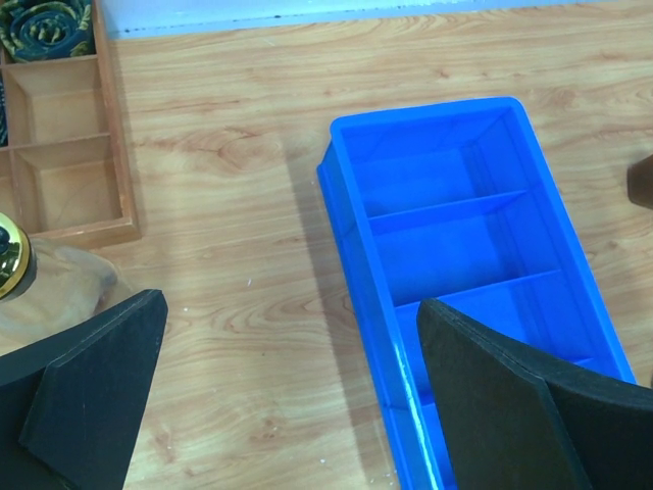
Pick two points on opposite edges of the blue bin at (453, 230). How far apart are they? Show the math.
Real size ≈ 20.8 cm
Opposite edges: (356, 314), (582, 253)
Size in the image = √((582 − 356)² + (314 − 253)²) = 234 px
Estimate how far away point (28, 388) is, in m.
0.074
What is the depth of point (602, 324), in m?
0.372
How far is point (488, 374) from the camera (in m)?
0.096
